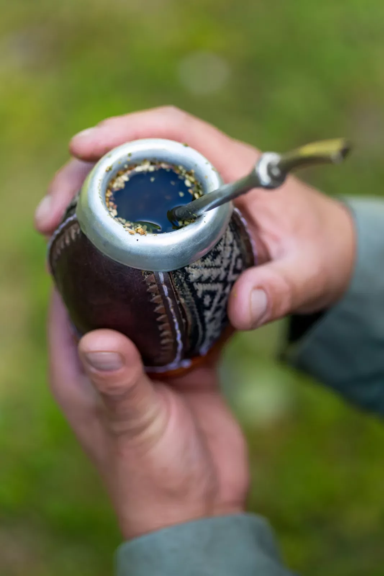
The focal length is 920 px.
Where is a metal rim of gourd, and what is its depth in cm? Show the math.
Pixel: (150, 244)
Endpoints: (79, 196), (227, 226)
Size in pixels = √((227 − 79)² + (226 − 196)²) = 151 px
Actual size ≈ 7.6 cm
Distance = focal length × actual size ÷ size in pixels = 920 × 7.6 ÷ 151 = 46.3 cm
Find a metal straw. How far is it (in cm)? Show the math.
Pixel: (266, 174)
Endpoints: (170, 217), (346, 140)
Size in pixels = √((346 − 170)² + (217 − 140)²) = 192 px
Actual size ≈ 8.8 cm
Distance = focal length × actual size ÷ size in pixels = 920 × 8.8 ÷ 192 = 42.2 cm
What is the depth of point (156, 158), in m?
0.49
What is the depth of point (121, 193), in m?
0.49
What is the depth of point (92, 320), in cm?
50.4
